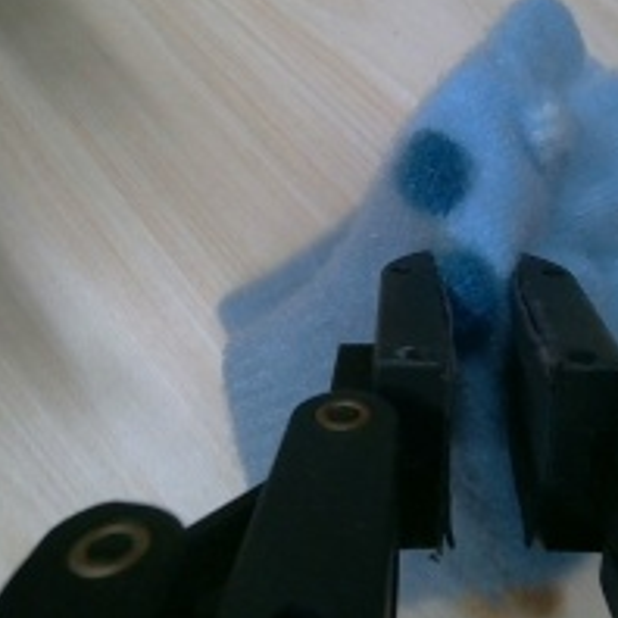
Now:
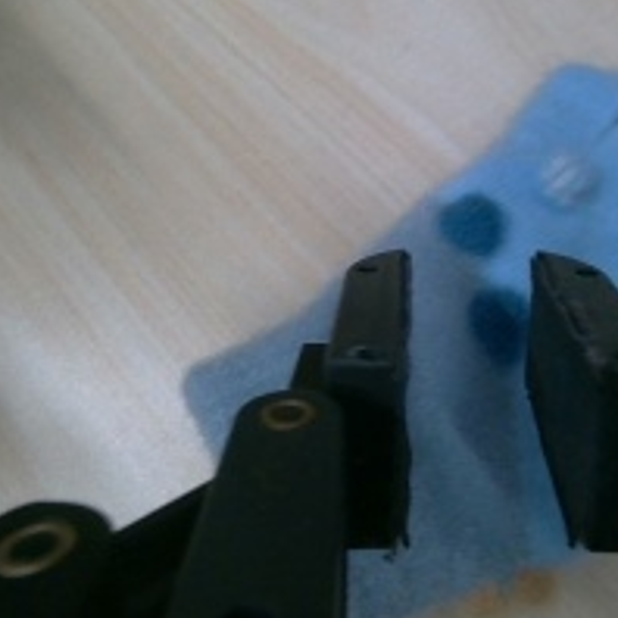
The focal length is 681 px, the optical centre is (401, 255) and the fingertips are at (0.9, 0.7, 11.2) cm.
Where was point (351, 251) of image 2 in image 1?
[345, 201]
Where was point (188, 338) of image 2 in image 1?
[207, 271]
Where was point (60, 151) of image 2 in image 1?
[100, 115]
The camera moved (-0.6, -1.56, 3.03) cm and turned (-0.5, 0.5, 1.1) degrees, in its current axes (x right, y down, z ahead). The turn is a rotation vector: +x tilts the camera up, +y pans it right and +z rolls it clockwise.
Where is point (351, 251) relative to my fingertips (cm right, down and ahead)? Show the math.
Match in image 1: (345, 201)
Lens distortion: small
Corrected for the turn = (345, 201) rotated by (0.5, -0.5, -1.1) degrees = (338, 196)
Disparity in y = 196 - 251 = -55 px
Pixels from centre = 196 - 255 = -59 px
Depth = (focal length × move down - pixels from centre × move ahead) / disparity = (681 × (-1.56) - (-59) × 3.03) / (-55) = (-1062.36 - (-178.77)) / (-55) = -883.59 / (-55) = 16.1 cm
Right of the camera = (x - centre x) × depth / focal length = (351 - 401) × 16.1 / 681 = -1.2 cm
Down from the camera = (y - centre y) × depth / focal length = (251 - 255) × 16.1 / 681 = -0.1 cm
Offset = (right, down, depth) - fingertips = (-1.2, -0.1, 16.1) - (0.9, 0.7, 11.2) = (-2.1, -0.8, 4.9) cm
Would the fingertips close on that exact spot? no
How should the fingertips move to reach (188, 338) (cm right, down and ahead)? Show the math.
Match in image 1: (207, 271)
Lens distortion: small
Corrected for the turn = (207, 271) rotated by (0.5, -0.5, -1.1) degrees = (201, 269)
Disparity in y = 269 - 338 = -69 px
Pixels from centre = 269 - 255 = 14 px
Depth = (focal length × move down - pixels from centre × move ahead) / disparity = (681 × (-1.56) - 14 × 3.03) / (-69) = (-1062.36 - 42.42) / (-69) = -1104.78 / (-69) = 16.0 cm
Right of the camera = (x - centre x) × depth / focal length = (188 - 401) × 16.0 / 681 = -5.0 cm
Down from the camera = (y - centre y) × depth / focal length = (338 - 255) × 16.0 / 681 = 2.0 cm
Offset = (right, down, depth) - fingertips = (-5.0, 2.0, 16.0) - (0.9, 0.7, 11.2) = (-5.9, 1.3, 4.8) cm
Would the fingertips close on that exact spot? no
